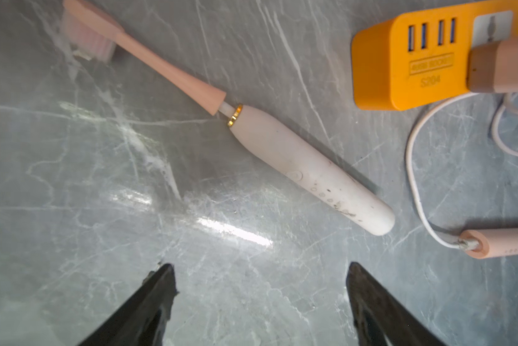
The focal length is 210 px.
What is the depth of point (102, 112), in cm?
10.9
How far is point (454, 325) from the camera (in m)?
0.250
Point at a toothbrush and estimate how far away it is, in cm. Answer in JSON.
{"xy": [89, 28], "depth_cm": 9.0}
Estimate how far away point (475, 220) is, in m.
0.218
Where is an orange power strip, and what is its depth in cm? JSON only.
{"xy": [410, 55], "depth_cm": 11.9}
